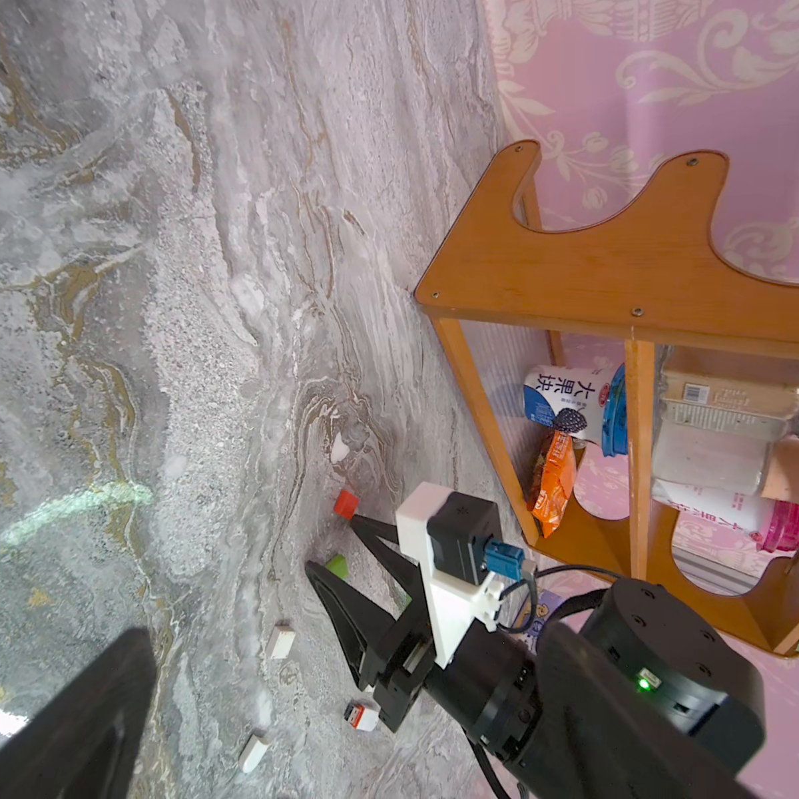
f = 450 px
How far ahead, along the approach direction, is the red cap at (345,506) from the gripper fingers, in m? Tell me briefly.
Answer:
Approximately 0.199 meters.
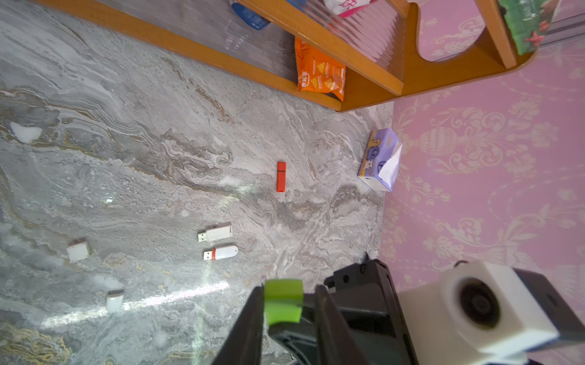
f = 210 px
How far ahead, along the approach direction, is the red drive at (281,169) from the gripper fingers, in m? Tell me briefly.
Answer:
Approximately 0.300 meters.
